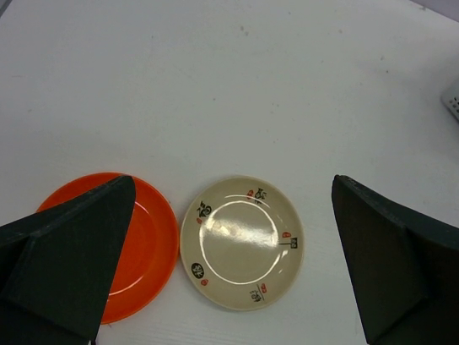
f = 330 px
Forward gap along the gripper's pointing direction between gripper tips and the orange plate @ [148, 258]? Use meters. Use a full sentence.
Moving straight along its axis, the tool tip reaches the level of the orange plate @ [148, 258] after 0.049 m.
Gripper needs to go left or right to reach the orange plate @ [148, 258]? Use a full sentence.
To center on the orange plate @ [148, 258], the arm must translate left.
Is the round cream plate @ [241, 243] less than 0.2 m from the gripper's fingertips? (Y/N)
N
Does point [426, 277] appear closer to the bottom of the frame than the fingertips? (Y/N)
Y.
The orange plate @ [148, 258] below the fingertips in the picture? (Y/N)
Y.
